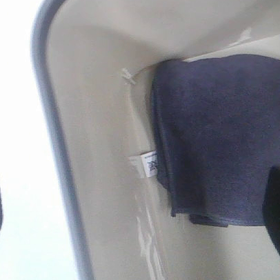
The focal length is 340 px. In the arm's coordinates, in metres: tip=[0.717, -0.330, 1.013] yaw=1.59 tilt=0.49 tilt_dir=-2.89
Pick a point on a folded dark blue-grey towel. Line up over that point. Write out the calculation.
Folded dark blue-grey towel: at (233, 134)
Going straight down, the gripper lands at: (151, 160)
Gap right in the picture ~ 0.081 m
Gap up in the picture ~ 0.026 m
Picture right, in the arm's axes = (cos(yaw), sin(yaw)) = (cos(1.59), sin(1.59)) = (-0.019, 1.000)
Picture up, in the arm's axes = (-sin(yaw), cos(yaw)) = (-1.000, -0.019)
Move = gap right * picture right + gap up * picture up = 0.081 * (-0.019, 1.000) + 0.026 * (-1.000, -0.019) = (-0.028, 0.081) m
New position = tip + move = (0.717, -0.330) + (-0.028, 0.081) = (0.689, -0.249) m
Distance to move = sqrt((-0.028)**2 + 0.081**2) = 0.086 m
Already lined up (within 0.02 m)? 0.086 >= 0.02, so no
